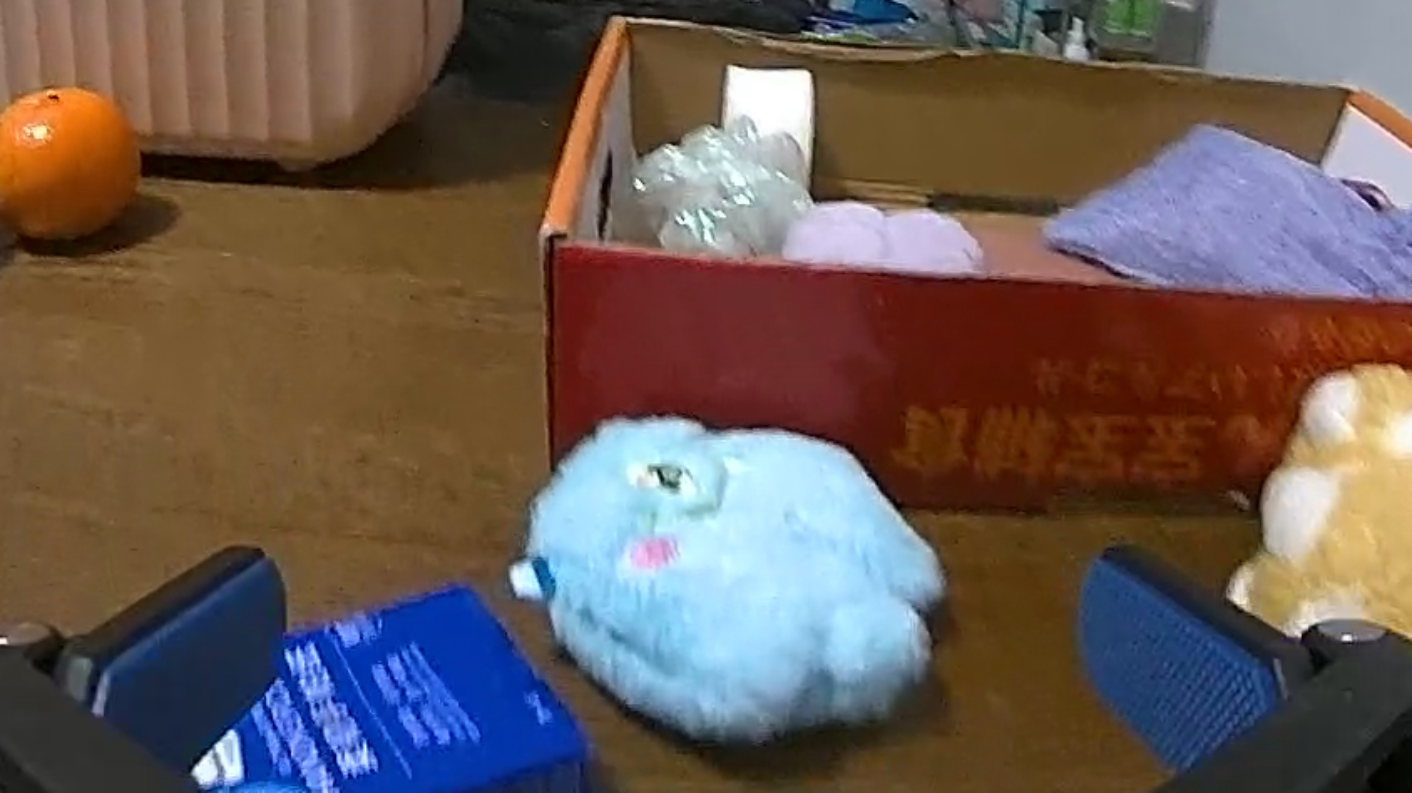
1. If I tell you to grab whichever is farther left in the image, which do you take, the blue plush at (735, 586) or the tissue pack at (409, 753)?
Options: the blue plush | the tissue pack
the tissue pack
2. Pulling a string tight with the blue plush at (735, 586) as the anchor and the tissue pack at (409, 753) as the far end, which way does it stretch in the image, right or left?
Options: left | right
left
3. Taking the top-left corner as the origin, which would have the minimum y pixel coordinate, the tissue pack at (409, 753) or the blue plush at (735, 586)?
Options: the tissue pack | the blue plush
the blue plush
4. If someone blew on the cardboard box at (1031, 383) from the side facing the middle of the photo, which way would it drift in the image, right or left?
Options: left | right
right
